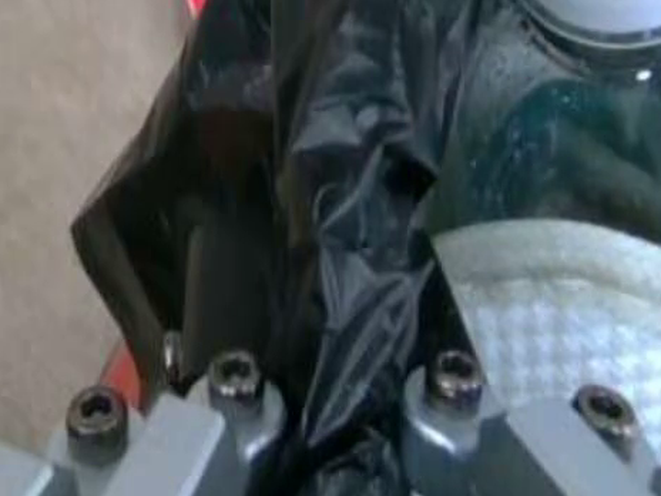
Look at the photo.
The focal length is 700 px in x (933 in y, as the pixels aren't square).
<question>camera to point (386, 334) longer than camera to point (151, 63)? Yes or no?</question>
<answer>No</answer>
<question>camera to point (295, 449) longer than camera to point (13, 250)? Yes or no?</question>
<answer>No</answer>
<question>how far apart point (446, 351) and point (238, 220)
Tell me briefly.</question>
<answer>roughly 34 mm</answer>
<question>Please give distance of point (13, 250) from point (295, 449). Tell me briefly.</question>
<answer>About 396 mm, straight-line.</answer>
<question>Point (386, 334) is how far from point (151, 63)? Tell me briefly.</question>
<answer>About 466 mm.</answer>
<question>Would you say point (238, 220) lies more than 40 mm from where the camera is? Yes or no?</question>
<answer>Yes</answer>
